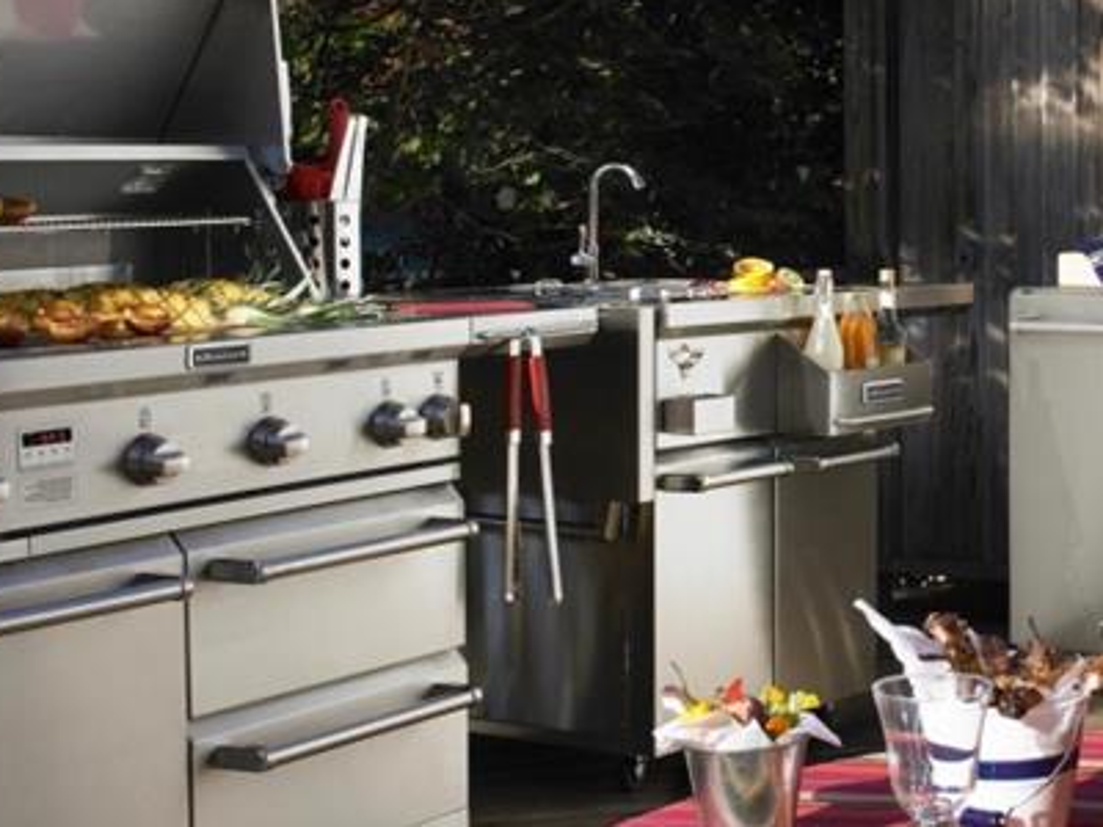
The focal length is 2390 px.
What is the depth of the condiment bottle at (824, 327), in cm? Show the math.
Endpoints: (819, 269), (833, 373)
Real span ≈ 22.4 cm
Span in the image = √((833 − 819)² + (373 − 269)²) = 105 px
Depth = focal length × real span ÷ span in the image = 2390 × 22.4 ÷ 105 = 509.9 cm
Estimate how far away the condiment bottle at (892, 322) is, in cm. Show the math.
Endpoints: (884, 268), (894, 364)
Real span ≈ 21.7 cm
Span in the image = √((894 − 884)² + (364 − 268)²) = 97 px
Depth = focal length × real span ÷ span in the image = 2390 × 21.7 ÷ 97 = 534.7 cm
